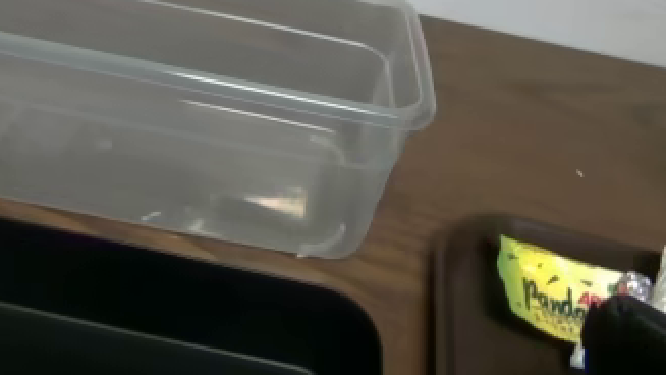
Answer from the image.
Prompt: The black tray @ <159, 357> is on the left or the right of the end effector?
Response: left

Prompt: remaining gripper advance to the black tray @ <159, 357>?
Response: about 123 mm

